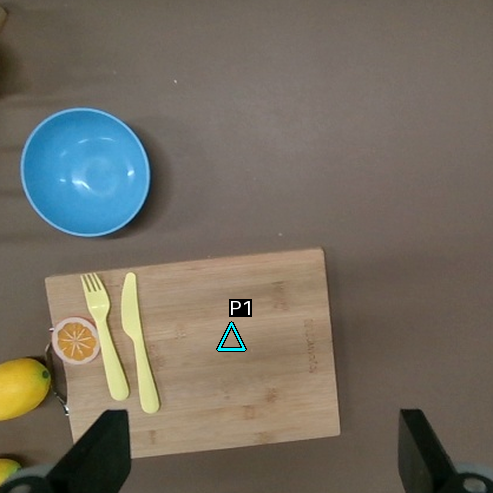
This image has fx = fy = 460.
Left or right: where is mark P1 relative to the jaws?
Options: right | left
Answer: left
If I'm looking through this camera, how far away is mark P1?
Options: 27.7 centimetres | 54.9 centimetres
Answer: 54.9 centimetres
